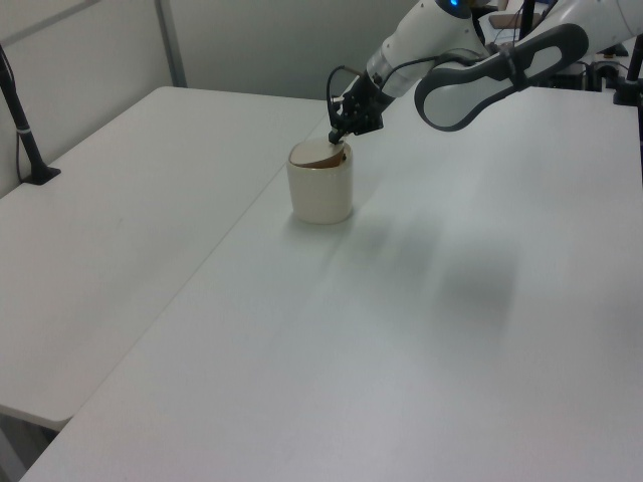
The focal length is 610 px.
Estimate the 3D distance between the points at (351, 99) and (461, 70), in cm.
24.6
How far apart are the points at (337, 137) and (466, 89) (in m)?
0.340
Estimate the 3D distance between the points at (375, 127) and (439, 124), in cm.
23.6
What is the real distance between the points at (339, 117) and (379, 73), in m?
0.157
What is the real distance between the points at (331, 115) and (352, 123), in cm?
4.8
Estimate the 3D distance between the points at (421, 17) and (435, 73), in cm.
9.6
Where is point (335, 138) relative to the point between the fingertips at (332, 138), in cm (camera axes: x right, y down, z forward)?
0.6, 0.3, -1.7
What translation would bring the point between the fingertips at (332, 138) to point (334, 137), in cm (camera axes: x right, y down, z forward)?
0.4, 0.1, -2.0
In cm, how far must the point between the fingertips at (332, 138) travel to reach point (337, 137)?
2.1
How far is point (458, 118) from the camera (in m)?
0.937
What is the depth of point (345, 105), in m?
1.119
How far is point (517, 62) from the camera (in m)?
0.869
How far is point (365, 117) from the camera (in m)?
1.137
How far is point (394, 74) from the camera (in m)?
1.021
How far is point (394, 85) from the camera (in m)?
1.038
